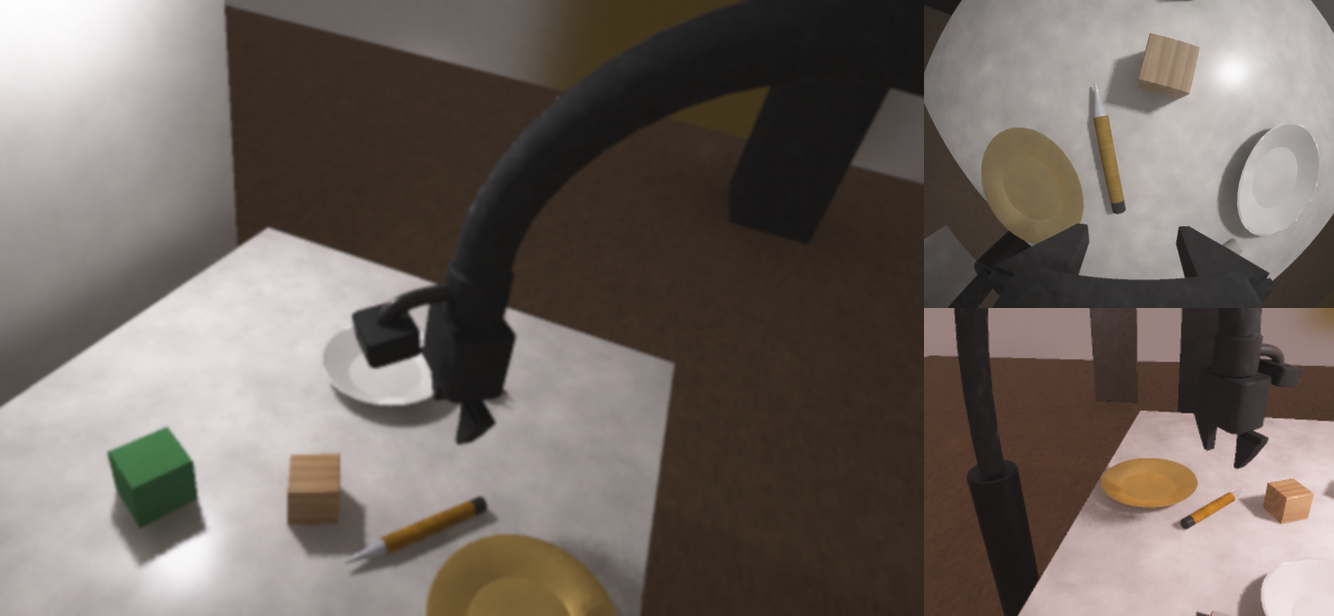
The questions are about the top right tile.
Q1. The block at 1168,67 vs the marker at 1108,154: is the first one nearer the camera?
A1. yes

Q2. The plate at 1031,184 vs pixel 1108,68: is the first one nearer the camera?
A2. no

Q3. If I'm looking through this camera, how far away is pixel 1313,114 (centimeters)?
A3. about 17.8 centimeters

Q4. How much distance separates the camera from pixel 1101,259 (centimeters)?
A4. about 24.2 centimeters

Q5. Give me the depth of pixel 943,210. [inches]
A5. about 48.4 inches

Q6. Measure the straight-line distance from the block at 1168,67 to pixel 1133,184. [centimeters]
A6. about 13.3 centimeters

